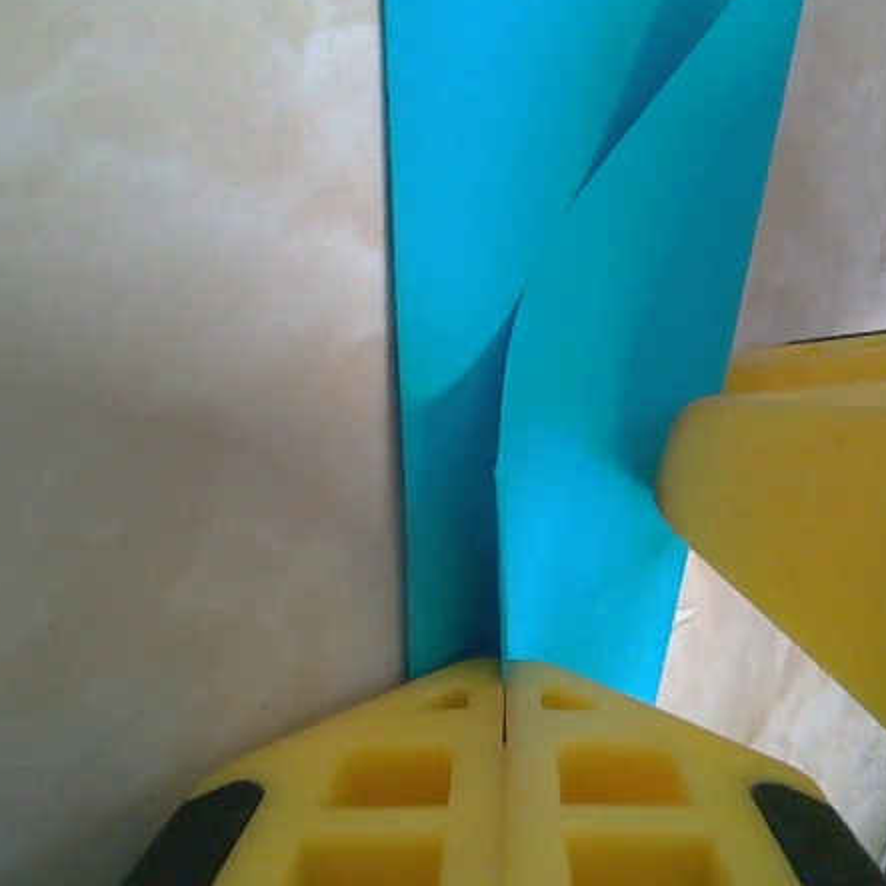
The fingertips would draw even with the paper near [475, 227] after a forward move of 1.5cm.
